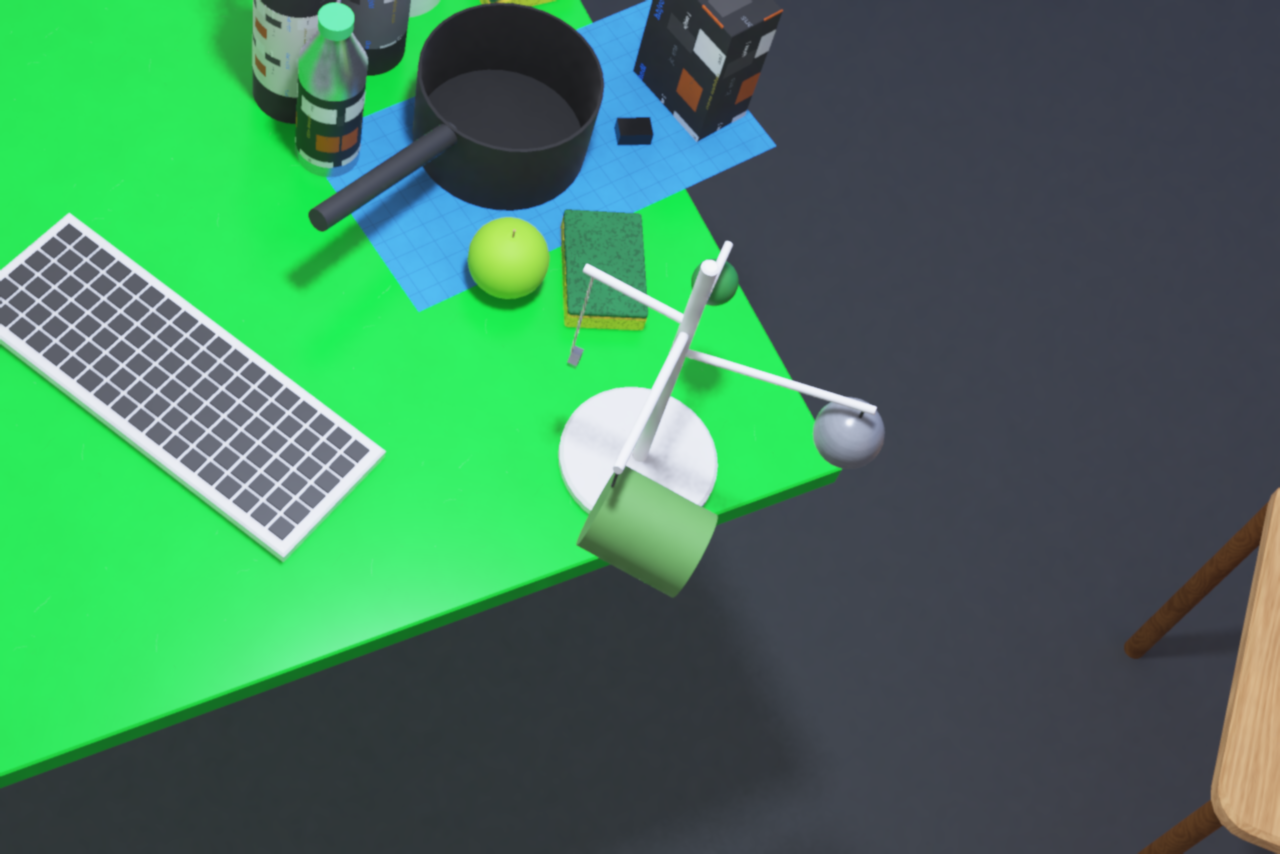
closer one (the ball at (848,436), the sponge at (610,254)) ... the ball
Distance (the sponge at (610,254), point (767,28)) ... 0.25m
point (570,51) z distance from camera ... 1.83m
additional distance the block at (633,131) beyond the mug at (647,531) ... 0.43m
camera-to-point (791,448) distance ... 1.75m
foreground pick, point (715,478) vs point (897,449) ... point (715,478)
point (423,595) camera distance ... 1.62m
